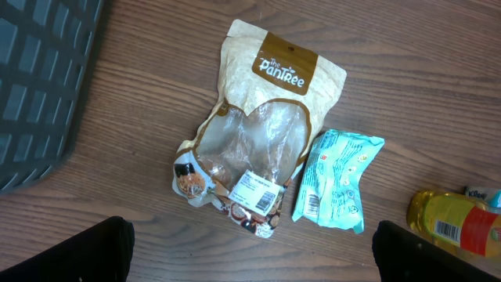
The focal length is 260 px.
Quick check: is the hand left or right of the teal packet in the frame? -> left
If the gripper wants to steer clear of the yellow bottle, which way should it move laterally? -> left
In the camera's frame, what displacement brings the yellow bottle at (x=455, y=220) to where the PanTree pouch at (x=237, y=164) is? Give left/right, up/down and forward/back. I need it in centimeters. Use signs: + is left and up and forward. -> 23.1, 5.9, 0.9
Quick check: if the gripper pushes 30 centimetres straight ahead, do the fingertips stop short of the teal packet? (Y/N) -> N
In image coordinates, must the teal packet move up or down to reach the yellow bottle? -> down
